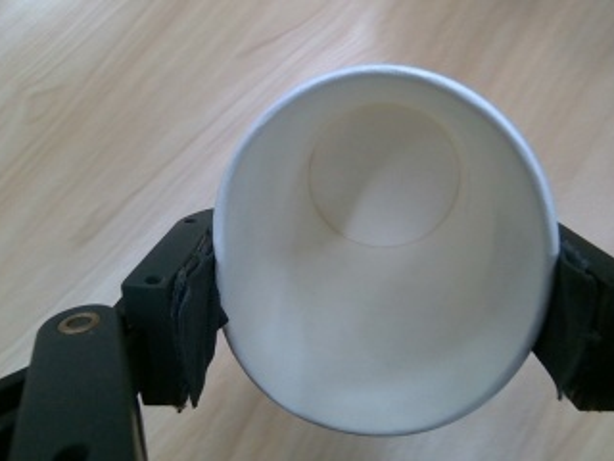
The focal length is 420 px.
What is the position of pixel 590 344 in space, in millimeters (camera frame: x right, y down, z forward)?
(49, 20, 70)

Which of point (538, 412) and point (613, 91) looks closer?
point (538, 412)

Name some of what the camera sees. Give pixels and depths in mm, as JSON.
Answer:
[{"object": "cup", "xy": [384, 260], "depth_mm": 143}]

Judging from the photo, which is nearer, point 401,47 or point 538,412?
point 538,412

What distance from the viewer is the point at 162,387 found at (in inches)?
2.89

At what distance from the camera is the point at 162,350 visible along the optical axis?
0.071 m

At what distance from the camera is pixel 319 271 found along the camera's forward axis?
13.0 cm

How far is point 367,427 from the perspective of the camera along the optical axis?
84mm

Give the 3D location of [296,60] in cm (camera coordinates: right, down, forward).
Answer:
(-0.5, -8.6, 21.1)

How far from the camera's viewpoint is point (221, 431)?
17.5cm

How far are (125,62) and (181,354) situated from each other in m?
0.181

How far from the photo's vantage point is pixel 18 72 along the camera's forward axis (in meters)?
0.200

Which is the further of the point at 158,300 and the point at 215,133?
the point at 215,133

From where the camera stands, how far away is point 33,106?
0.648ft

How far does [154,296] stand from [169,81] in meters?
0.165

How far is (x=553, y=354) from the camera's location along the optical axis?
79mm

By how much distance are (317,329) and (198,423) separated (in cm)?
10.3

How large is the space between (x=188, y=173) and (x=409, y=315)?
0.129 m
